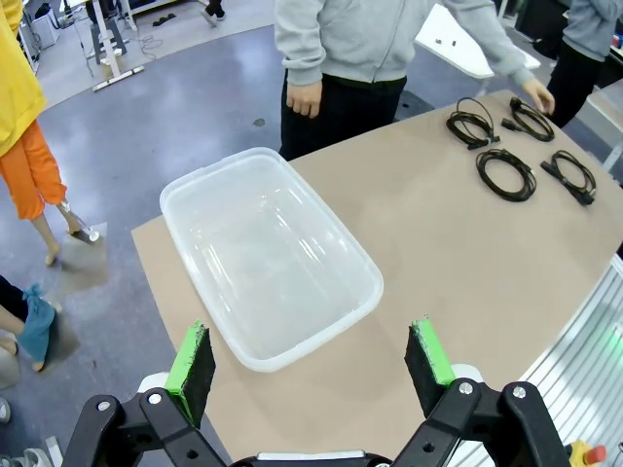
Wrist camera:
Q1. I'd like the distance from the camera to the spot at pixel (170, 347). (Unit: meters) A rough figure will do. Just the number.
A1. 1.4

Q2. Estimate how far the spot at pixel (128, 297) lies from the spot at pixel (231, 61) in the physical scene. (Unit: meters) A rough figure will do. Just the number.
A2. 2.1

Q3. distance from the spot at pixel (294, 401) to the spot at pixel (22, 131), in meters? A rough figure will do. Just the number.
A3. 1.4

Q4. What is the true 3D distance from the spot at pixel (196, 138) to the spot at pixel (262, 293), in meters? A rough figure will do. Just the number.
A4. 1.8

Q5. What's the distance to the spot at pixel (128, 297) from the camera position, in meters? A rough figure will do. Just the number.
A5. 1.5

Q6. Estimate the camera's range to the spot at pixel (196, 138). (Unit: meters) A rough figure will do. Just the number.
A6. 2.1

